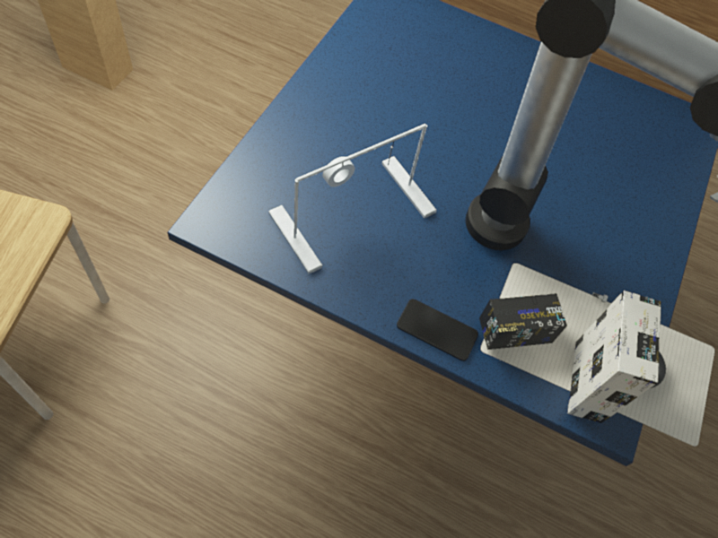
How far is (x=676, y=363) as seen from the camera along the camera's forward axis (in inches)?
49.82

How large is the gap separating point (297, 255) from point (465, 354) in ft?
1.212

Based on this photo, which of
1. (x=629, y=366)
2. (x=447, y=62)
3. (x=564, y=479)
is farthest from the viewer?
(x=564, y=479)

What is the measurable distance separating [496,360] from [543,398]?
105mm

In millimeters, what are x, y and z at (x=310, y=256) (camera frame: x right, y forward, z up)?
(-94, 1288, 23)

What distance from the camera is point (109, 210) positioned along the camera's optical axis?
2.236m

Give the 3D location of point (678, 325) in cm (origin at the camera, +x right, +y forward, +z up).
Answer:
(106.9, 223.3, -19.0)

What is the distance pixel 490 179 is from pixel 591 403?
43.9 centimetres

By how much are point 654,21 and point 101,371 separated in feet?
5.534

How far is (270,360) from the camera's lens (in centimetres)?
202.6

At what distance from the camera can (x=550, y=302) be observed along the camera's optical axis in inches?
47.74

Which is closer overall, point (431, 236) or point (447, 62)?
point (431, 236)

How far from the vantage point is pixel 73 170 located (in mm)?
2300

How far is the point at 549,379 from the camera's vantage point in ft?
4.011

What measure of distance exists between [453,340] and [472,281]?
141 mm

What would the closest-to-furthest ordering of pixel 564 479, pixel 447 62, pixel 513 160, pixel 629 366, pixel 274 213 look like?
pixel 629 366
pixel 513 160
pixel 274 213
pixel 447 62
pixel 564 479

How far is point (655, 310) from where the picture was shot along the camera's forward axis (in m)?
1.074

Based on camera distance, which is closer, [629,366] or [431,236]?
[629,366]

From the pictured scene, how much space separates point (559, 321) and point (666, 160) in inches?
23.09

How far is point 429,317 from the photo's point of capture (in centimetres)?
125.2

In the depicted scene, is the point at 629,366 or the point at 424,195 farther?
the point at 424,195

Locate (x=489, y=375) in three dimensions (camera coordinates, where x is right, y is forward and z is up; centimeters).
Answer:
(23.7, 121.5, -19.3)

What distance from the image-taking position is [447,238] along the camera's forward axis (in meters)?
1.357
